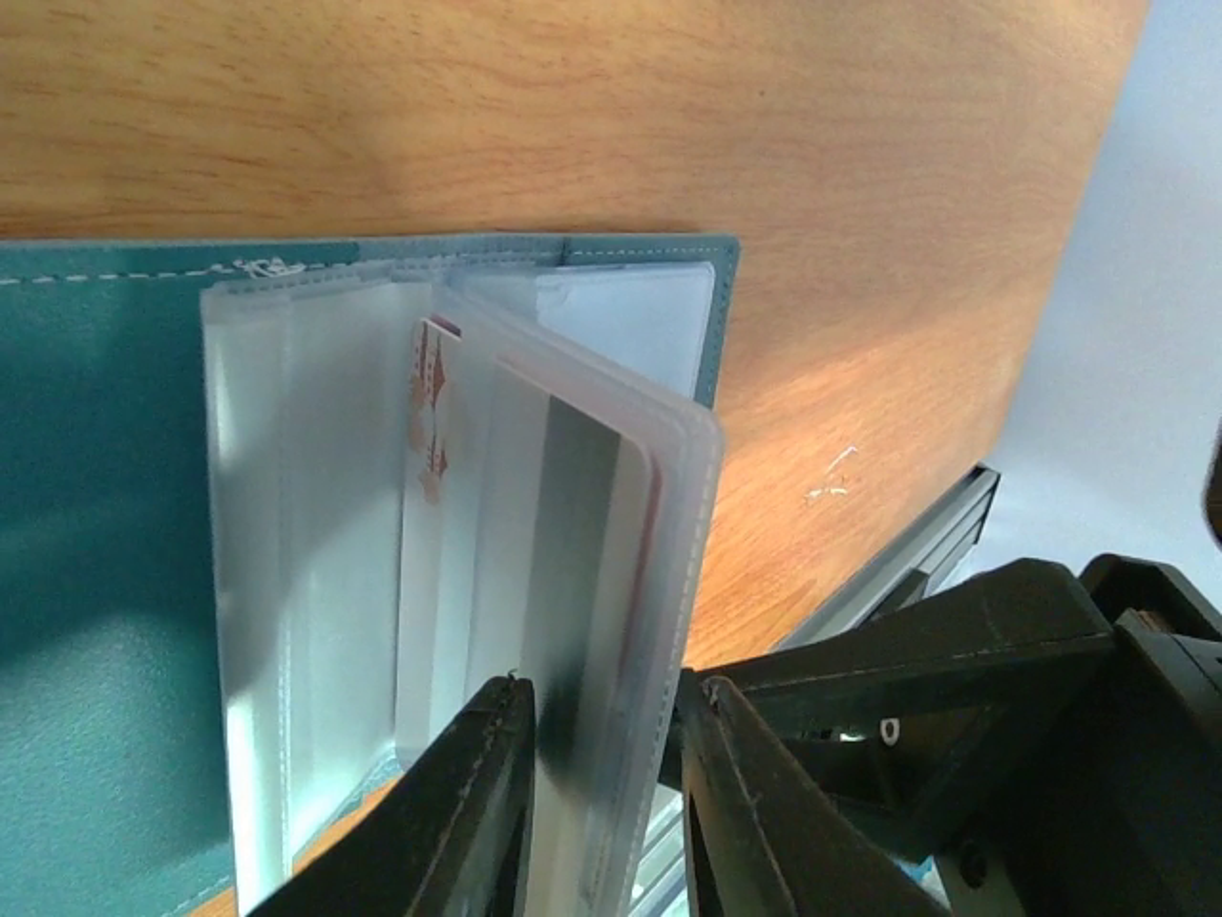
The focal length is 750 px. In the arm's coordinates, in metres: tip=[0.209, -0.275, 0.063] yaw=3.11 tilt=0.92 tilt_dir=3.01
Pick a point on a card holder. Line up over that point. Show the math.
Card holder: at (461, 501)
Where the gripper would land: (609, 717)
Offset right in the picture ≈ 0.010 m (as if seen from straight overhead; perspective puts the point's pixel left of the landing spot)
Offset up in the picture ≈ 0.012 m
Picture right, in the arm's axes = (cos(yaw), sin(yaw)) = (cos(3.11), sin(3.11)) = (-1.000, 0.032)
Picture up, in the arm's axes = (-sin(yaw), cos(yaw)) = (-0.032, -1.000)
Move = offset right × picture right + offset up × picture up = 0.010 × (-1.000, 0.032) + 0.012 × (-0.032, -1.000) = (-0.010, -0.012) m
Target = tip + move = (0.209, -0.275) + (-0.010, -0.012) = (0.199, -0.287) m
Distance to move = √((-0.010)² + (-0.012)²) = 0.016 m
Lined up already (within 0.02 m)? 0.016 < 0.02, so yes
